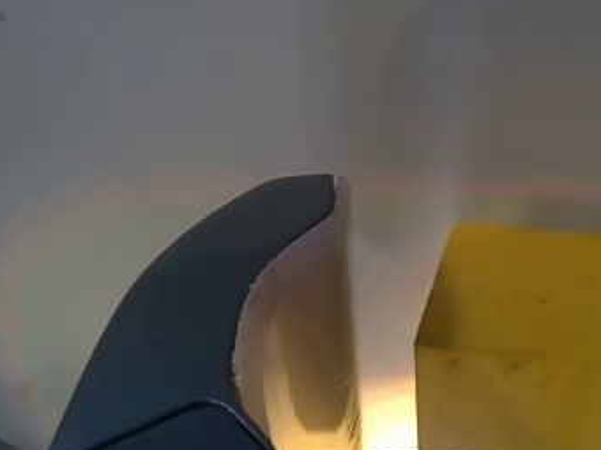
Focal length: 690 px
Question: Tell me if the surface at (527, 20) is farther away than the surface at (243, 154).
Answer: no

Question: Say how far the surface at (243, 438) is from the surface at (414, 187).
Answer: 3.5 inches

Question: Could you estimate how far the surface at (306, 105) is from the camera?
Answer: 5.7 inches

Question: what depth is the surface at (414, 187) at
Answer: 5.8 inches

